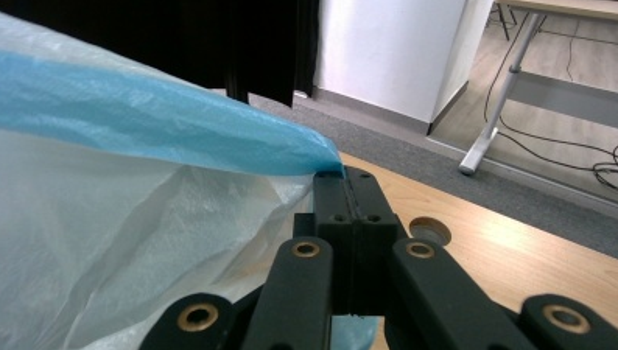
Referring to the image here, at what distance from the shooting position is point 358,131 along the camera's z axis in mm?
1854

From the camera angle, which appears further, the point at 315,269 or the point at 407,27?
the point at 407,27

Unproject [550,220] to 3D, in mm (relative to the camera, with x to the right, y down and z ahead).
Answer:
(975, 183, 1348)

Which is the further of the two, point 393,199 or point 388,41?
point 388,41

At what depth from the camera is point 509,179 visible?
1553 mm

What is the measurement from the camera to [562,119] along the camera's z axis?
2048 mm

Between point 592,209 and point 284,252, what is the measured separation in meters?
1.814

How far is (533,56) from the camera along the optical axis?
287.8cm

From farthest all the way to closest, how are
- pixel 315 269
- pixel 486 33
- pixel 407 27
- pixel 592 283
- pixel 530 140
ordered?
pixel 486 33
pixel 530 140
pixel 407 27
pixel 592 283
pixel 315 269

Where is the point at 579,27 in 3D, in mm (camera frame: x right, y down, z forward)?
(2689, -1469, 3311)

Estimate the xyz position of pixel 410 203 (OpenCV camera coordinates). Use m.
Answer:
(0.132, 0.037, 0.442)

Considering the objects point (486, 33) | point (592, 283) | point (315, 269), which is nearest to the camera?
point (315, 269)

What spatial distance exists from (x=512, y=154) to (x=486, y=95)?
702 millimetres

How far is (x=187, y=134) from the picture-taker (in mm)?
119

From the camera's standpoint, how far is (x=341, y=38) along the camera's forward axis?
5.915 feet

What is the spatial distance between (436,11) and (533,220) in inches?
38.77

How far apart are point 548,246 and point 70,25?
137.8cm

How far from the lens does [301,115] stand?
2.001m

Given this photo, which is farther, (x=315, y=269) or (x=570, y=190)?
(x=570, y=190)

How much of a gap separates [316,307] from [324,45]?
1.974 metres

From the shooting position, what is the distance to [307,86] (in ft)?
6.757

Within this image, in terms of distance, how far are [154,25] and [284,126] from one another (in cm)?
145.7

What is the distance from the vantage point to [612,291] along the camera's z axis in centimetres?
34.7
